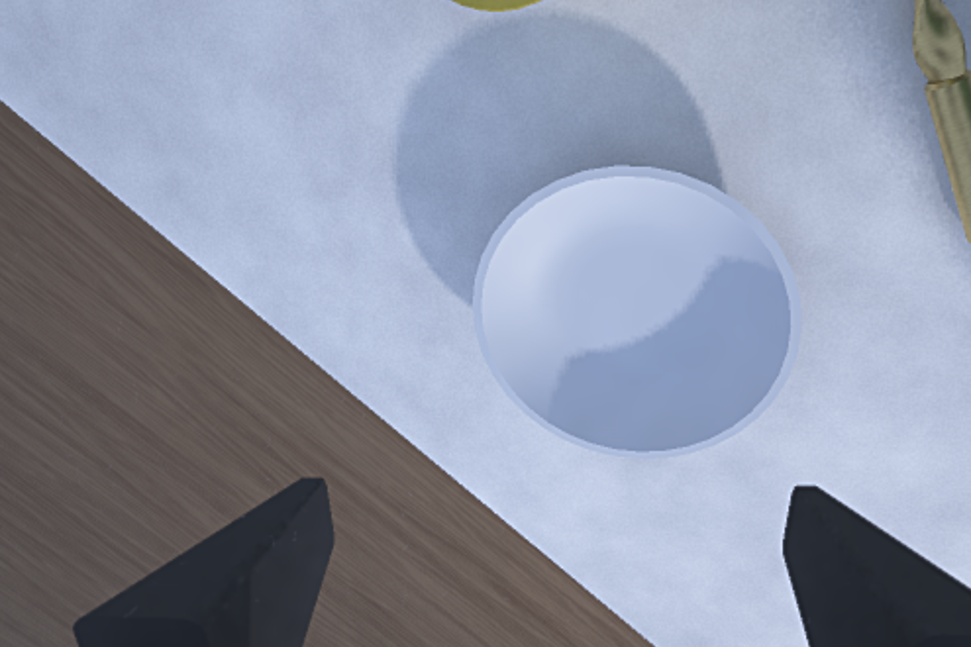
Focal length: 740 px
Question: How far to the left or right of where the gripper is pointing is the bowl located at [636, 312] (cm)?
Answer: 2.6 to the right

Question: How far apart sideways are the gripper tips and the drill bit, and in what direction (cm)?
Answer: 9.7 to the right

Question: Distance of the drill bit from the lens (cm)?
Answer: 18.8

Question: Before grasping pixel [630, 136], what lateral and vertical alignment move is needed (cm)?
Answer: 2.1 to the right, 4.9 up

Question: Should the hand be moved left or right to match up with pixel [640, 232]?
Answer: right

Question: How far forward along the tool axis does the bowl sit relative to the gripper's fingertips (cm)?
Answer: 11.9

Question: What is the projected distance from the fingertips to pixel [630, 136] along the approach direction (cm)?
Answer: 11.8

